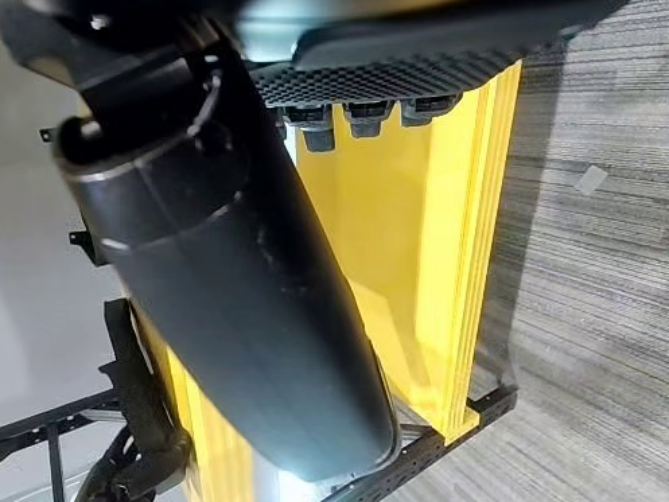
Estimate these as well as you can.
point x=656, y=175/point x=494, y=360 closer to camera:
Point x=656, y=175
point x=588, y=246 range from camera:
23.4 inches
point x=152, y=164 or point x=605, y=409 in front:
Point x=152, y=164
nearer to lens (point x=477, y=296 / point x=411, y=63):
Point x=411, y=63
